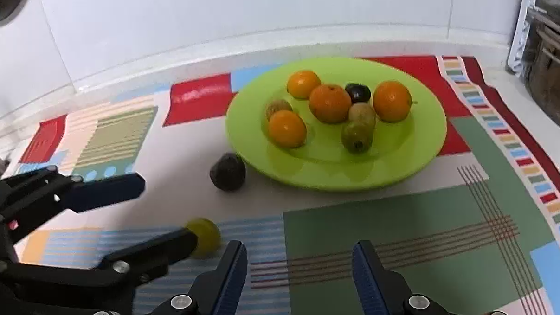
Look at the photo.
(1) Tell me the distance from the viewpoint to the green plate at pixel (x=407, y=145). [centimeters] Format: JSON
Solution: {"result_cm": 23.6}
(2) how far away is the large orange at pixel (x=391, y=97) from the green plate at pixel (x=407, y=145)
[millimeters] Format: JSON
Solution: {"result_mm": 49}
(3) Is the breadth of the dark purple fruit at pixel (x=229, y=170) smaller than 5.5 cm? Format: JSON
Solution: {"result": true}
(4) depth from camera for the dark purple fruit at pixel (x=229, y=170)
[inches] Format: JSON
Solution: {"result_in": 8.6}
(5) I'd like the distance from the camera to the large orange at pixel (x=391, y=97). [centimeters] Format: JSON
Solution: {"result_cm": 25.0}
